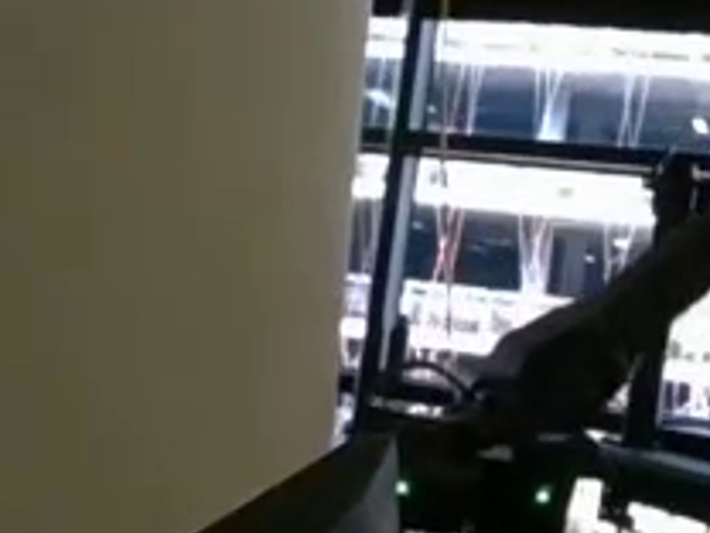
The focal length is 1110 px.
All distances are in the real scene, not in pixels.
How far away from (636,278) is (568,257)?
2.712 m

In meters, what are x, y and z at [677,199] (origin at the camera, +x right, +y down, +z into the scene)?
(0.471, -0.098, 1.566)

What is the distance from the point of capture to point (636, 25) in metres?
3.262

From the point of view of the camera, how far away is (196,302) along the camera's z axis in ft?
1.162

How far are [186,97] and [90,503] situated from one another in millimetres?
125

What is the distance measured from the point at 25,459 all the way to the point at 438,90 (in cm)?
327.0

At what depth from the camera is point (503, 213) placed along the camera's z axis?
3418 millimetres

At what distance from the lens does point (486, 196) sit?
344.4 centimetres

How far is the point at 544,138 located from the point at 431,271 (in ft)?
1.802

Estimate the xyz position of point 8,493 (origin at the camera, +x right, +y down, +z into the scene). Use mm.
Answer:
(-100, 67, 343)

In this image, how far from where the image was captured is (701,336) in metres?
2.501

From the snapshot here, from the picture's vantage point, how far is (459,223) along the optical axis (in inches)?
136.98

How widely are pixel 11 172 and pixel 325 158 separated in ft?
0.322

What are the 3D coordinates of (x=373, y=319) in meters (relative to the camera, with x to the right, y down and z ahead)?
(0.072, 0.170, 3.574)

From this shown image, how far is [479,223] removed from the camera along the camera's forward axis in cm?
345.0

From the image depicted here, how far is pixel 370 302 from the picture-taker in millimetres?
3580

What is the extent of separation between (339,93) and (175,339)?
0.100 metres

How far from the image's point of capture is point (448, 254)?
348.6 centimetres
